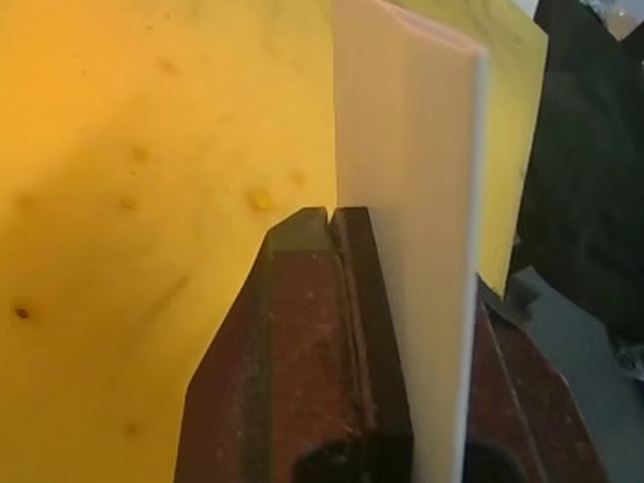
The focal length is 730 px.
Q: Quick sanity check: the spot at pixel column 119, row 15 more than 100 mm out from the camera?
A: yes
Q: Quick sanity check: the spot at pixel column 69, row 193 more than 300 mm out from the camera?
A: no
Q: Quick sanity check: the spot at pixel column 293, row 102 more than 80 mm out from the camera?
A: yes
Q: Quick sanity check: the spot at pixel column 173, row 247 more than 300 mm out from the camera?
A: no
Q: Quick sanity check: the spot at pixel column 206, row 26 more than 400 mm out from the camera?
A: no
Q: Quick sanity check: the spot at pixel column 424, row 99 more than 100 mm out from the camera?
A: no
